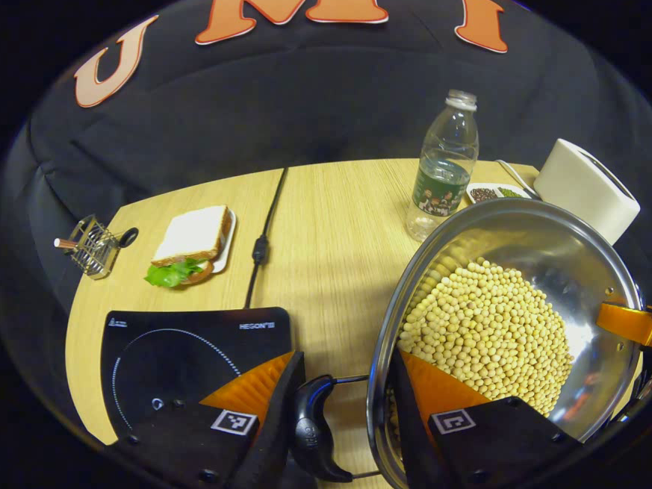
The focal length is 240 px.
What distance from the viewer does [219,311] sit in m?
0.214

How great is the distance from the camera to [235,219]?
37.5cm

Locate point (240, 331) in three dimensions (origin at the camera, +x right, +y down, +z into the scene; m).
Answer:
(-0.080, 0.091, 0.198)

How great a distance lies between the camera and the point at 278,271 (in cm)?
29.9

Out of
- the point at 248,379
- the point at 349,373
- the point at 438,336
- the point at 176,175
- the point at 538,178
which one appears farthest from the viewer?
the point at 176,175

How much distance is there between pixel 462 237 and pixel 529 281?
0.109 m

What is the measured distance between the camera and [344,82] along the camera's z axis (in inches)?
14.39

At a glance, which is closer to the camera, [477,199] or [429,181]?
[429,181]

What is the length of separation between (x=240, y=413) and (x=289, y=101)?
1.706 ft

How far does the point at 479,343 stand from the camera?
5.31 inches

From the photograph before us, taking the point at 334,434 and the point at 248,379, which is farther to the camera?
the point at 334,434

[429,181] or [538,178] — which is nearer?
[429,181]

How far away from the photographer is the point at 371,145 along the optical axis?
0.489 meters

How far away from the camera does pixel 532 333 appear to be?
0.133 metres

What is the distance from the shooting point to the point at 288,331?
0.197 meters

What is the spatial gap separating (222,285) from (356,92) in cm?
45.7

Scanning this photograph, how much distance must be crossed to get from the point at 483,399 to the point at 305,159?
0.544 meters

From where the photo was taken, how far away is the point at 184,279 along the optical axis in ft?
0.872

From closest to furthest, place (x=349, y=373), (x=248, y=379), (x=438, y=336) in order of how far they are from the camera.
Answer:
(x=248, y=379) → (x=438, y=336) → (x=349, y=373)

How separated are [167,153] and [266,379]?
608 millimetres

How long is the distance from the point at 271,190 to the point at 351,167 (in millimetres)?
167

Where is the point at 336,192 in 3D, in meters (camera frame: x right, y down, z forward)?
(0.017, -0.103, 0.403)

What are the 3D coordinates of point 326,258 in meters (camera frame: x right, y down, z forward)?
(0.000, 0.021, 0.307)
